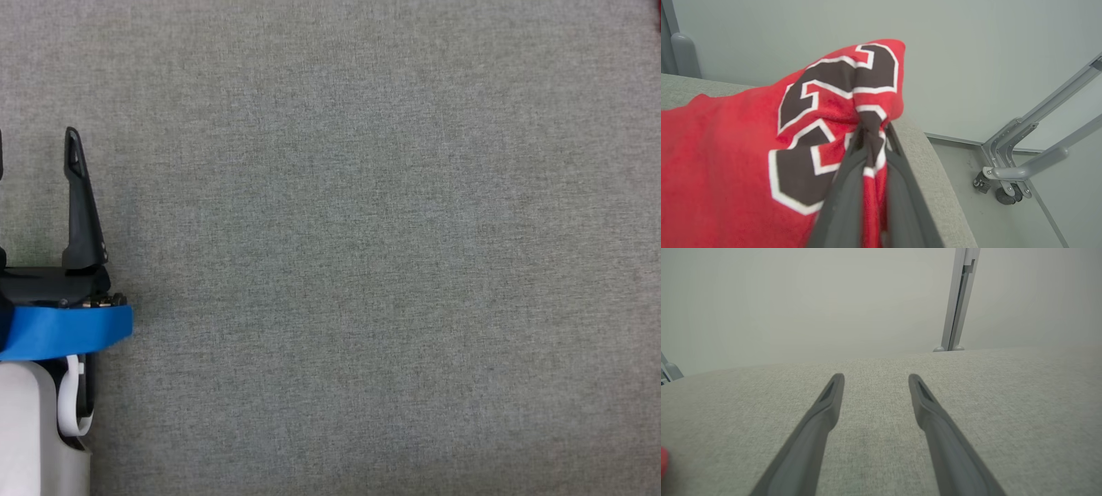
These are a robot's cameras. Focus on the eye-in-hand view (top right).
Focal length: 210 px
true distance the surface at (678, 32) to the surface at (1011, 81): 82 cm
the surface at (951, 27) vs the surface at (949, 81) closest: the surface at (951, 27)
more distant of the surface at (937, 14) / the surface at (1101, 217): the surface at (1101, 217)
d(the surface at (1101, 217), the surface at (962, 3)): 69 cm
